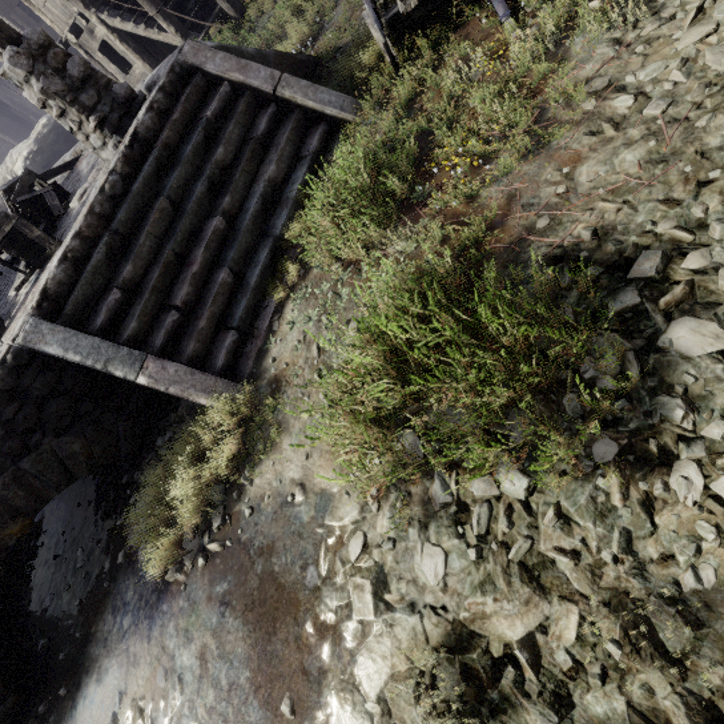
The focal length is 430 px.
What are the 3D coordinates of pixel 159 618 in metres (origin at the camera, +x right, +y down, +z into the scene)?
(-1.74, 2.20, 3.82)

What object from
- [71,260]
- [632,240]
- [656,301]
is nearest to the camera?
[656,301]

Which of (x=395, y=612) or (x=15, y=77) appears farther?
(x=15, y=77)

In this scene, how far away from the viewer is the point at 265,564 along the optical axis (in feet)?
10.7

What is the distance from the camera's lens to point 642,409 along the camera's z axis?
2.06 m

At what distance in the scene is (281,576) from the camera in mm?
3125

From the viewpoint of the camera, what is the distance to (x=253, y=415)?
3998mm

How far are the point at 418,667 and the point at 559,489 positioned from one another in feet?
3.95

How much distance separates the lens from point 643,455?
1.99 m

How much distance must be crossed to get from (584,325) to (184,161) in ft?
14.9

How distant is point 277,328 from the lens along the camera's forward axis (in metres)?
4.38

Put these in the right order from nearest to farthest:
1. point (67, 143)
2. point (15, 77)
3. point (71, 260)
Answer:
1. point (71, 260)
2. point (15, 77)
3. point (67, 143)

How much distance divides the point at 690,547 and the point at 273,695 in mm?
2566

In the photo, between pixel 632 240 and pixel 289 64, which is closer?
pixel 632 240

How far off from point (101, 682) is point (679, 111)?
6298 millimetres

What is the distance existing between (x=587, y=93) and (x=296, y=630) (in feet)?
14.0

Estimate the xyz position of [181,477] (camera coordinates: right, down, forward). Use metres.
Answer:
(-1.68, 1.07, 4.09)

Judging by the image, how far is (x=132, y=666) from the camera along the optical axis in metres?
3.80

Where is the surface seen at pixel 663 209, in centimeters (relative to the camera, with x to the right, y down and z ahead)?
(173, -88, 235)

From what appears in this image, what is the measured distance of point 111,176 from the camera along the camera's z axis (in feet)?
15.2

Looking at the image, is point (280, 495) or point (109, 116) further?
point (109, 116)

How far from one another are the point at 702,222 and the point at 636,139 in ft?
2.65

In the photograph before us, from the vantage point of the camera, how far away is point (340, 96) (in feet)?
16.5
